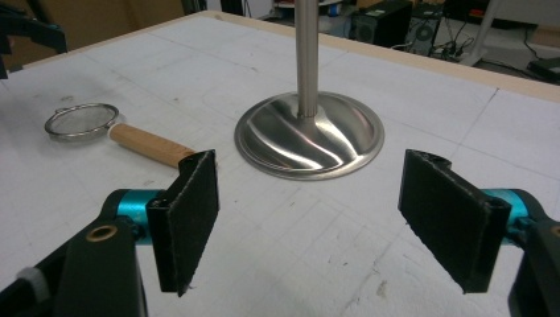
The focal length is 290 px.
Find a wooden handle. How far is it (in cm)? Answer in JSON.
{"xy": [155, 147], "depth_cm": 26.0}
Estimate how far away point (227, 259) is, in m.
0.19
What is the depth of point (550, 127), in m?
0.26
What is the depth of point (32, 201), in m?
0.24
